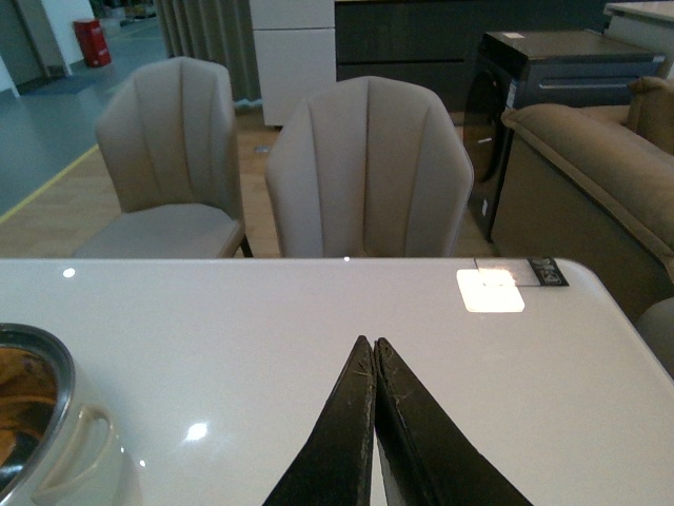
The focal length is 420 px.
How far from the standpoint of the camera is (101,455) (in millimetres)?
313

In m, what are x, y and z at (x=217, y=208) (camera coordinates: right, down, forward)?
(-0.416, -0.173, 1.457)

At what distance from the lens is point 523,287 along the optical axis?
2.236 feet

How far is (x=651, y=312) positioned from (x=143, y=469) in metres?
0.698

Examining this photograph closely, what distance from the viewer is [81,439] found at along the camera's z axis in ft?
1.075

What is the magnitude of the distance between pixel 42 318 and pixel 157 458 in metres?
0.332

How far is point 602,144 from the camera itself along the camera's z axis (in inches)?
47.19

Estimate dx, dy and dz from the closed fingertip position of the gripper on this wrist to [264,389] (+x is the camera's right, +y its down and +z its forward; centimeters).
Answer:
(-9.8, 14.1, 42.1)

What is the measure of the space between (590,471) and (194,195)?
1.309 m

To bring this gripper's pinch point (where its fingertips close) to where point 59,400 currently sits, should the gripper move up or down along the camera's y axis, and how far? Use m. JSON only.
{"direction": "down", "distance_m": 0.092}

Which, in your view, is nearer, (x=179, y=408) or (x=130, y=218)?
(x=179, y=408)

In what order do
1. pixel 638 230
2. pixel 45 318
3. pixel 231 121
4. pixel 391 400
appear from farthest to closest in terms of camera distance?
pixel 231 121 → pixel 638 230 → pixel 45 318 → pixel 391 400

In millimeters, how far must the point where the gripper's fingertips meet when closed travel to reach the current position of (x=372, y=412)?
24

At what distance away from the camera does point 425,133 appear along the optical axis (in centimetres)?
96.3

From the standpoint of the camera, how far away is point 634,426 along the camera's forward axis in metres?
0.482

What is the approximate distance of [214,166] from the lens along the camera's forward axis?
4.302 ft

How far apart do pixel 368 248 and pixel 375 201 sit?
147mm

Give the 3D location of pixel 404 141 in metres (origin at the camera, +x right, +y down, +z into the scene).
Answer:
(0.159, -0.273, 0.985)

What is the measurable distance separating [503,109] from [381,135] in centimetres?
105.9

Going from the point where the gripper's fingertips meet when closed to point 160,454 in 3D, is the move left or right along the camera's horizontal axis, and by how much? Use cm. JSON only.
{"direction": "left", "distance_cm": 19.7}

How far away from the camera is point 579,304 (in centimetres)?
64.8

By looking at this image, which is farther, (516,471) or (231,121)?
(231,121)

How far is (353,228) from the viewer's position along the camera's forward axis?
111.0 centimetres

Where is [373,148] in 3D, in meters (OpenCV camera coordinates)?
(0.087, -0.266, 1.016)

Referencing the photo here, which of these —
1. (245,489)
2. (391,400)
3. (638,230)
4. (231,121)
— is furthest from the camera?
(231,121)

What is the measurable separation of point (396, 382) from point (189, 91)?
1325 millimetres

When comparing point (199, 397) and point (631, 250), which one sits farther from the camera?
point (631, 250)
